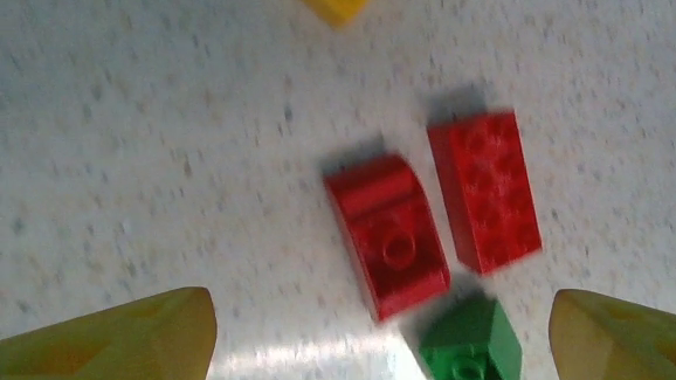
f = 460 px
[request] Reading the picture upward from its lower edge, which comes last, the small green brick @ column 474, row 351 or the flat red brick @ column 485, row 188?
[reply] the flat red brick
[request] With y growing downward, would a filter keeping objects whose y is greater than the y of the flat red brick @ column 485, row 188 keep the small green brick @ column 474, row 351?
[reply] yes
[request] In the camera image, with column numbers increasing leftward, does the flat red brick @ column 485, row 188 have a smaller or larger column number than the gripper?
[reply] smaller
[request] On a centred gripper, which side is a bumper pad against the small green brick @ column 474, row 351 least needed, right or left?
[reply] left
